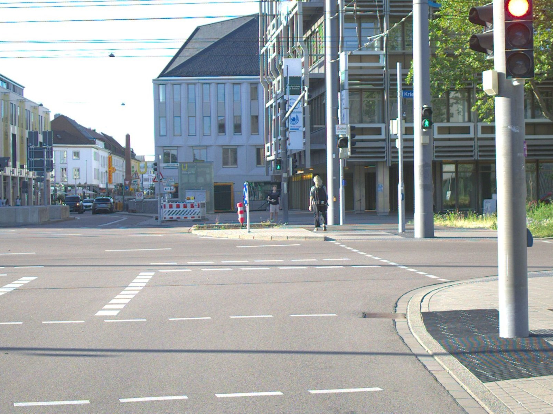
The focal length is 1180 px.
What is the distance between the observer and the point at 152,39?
34.1 metres

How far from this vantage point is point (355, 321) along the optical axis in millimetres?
13106

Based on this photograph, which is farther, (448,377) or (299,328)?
(299,328)

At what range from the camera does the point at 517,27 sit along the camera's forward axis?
208ft

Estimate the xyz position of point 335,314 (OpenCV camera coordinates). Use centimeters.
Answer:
(69, 126, 1396)

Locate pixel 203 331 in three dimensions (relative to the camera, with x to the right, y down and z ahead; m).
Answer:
(-0.75, 1.27, 12.17)

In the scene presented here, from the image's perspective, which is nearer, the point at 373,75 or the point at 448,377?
the point at 448,377

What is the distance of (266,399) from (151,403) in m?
0.82

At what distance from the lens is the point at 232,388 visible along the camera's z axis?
28.8 feet

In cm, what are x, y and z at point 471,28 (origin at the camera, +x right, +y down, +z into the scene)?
(949, -868, 5770)

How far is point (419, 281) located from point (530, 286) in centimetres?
189

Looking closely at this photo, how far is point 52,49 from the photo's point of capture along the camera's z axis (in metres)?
36.5

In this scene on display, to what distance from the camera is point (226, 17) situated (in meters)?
37.1

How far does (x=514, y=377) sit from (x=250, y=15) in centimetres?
2895

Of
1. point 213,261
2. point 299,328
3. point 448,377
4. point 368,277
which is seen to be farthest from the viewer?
point 213,261

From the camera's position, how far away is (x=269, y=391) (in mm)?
8617

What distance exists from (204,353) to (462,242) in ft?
58.6

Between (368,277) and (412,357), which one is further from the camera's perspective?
(368,277)

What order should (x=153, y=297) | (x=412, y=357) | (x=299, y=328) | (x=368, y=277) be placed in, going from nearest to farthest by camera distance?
1. (x=412, y=357)
2. (x=299, y=328)
3. (x=153, y=297)
4. (x=368, y=277)

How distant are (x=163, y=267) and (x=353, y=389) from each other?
12718 mm

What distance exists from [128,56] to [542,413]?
30850mm

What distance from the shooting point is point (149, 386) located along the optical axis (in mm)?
8976

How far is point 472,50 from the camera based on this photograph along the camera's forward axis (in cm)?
6067
